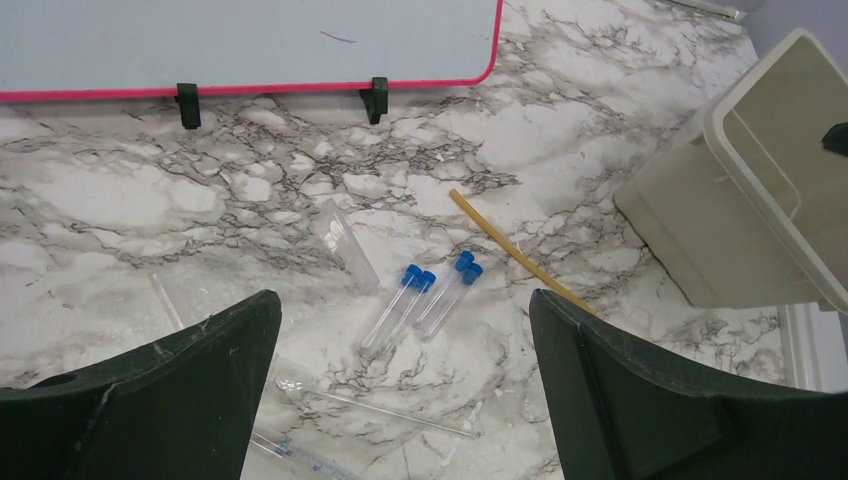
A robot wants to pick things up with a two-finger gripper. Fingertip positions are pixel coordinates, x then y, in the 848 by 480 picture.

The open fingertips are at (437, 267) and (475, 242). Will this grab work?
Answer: No

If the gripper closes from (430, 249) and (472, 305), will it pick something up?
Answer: No

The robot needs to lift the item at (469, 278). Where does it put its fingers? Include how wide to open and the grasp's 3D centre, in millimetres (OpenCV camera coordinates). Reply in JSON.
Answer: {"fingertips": [[457, 287], [475, 252]], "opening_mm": 39, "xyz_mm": [34, 22, 391]}

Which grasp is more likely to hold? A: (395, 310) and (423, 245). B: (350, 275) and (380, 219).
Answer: A

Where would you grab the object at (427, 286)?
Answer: [[408, 310], [431, 257]]

